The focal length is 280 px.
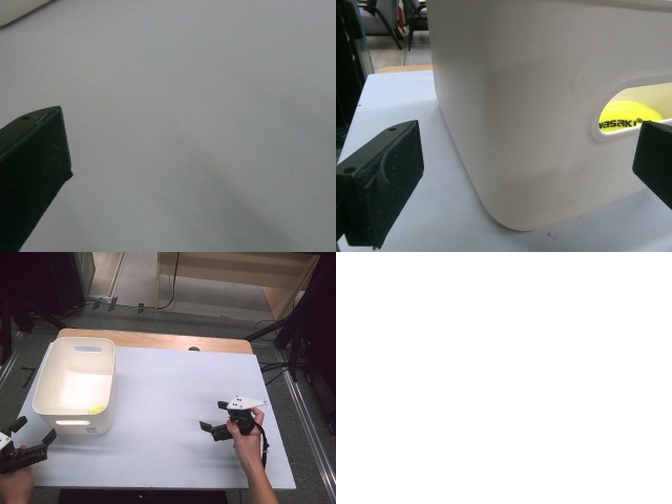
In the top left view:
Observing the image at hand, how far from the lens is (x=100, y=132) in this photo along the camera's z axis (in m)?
0.20

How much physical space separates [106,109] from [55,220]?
0.276ft

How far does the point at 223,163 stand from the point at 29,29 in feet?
0.81

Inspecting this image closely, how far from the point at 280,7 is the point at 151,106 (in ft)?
0.53

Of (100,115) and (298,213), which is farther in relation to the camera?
(100,115)

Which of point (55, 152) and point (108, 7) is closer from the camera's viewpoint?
point (55, 152)

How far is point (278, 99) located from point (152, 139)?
0.307ft

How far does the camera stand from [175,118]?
0.20 m

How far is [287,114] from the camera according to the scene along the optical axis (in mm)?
184

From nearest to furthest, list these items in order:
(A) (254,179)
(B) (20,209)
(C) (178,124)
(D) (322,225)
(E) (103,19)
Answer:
(B) (20,209) → (D) (322,225) → (A) (254,179) → (C) (178,124) → (E) (103,19)

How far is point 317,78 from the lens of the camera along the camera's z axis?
0.20 meters

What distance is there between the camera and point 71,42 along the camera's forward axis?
268 mm

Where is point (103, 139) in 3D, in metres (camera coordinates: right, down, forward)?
(-0.045, 0.010, 0.197)

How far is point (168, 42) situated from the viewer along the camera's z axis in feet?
0.81

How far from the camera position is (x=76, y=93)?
228mm

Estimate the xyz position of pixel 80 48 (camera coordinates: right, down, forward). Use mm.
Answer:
(-81, -73, 261)

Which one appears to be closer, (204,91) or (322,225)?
(322,225)

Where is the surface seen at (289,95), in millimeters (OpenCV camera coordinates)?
(88, -22, 192)

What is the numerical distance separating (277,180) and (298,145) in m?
0.03

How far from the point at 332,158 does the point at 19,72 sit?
0.26 meters

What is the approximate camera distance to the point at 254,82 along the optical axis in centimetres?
20.4

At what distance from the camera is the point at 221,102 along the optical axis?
0.651 feet

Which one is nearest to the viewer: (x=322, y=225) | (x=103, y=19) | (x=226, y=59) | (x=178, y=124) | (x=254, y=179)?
(x=322, y=225)
